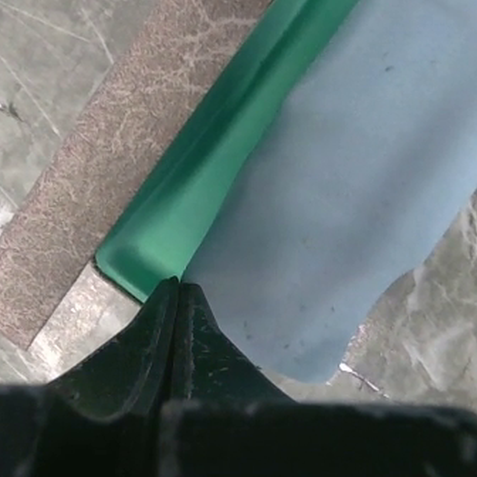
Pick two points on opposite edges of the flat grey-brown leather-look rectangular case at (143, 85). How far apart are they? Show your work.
Physical span ≈ 1.6 cm
Opposite edges: (114, 65), (186, 116)
Span in the image = sqrt((186 - 114)^2 + (116 - 65)^2) = 88 px
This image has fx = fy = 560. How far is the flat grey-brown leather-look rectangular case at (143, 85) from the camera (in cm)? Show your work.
Depth = focal length * physical span / span in the image = 560 * 1.6 / 88 = 10.2 cm
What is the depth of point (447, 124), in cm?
15.5
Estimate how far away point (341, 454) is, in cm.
3.2
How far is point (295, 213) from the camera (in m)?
0.16
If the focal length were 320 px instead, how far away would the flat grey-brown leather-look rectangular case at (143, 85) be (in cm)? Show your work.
Depth = focal length * physical span / span in the image = 320 * 1.6 / 88 = 5.8 cm
